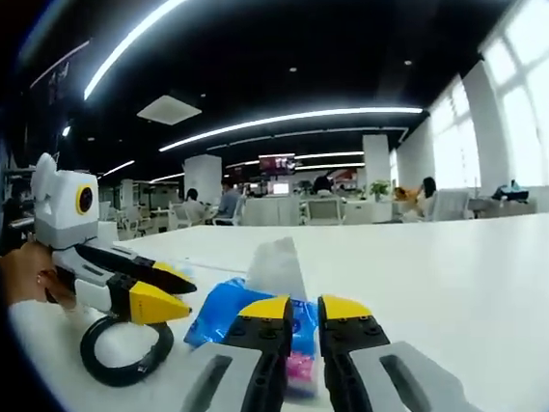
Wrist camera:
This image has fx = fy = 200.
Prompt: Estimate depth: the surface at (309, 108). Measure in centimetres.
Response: 386.4

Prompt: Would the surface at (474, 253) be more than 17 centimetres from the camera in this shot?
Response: Yes.

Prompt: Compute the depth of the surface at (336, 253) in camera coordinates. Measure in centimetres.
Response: 49.0

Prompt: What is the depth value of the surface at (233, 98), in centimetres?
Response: 334.4

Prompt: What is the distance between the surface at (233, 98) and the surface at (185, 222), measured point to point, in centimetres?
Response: 239.9

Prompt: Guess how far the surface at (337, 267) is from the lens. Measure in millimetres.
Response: 387

